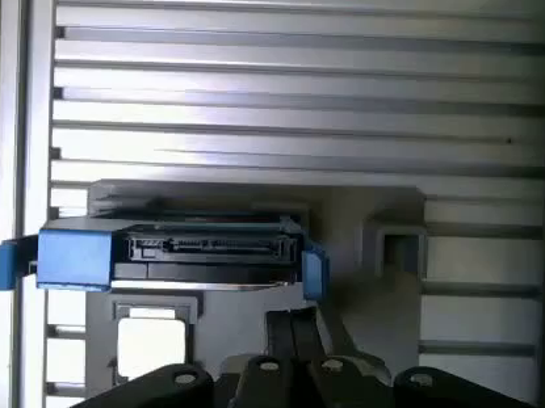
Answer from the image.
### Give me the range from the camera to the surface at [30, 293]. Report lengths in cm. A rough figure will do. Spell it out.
Thirty-five centimetres.

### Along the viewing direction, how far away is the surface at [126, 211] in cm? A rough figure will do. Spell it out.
Thirty-two centimetres.

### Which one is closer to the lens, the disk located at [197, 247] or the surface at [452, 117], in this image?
The disk located at [197, 247].

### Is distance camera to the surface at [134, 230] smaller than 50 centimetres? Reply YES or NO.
YES.

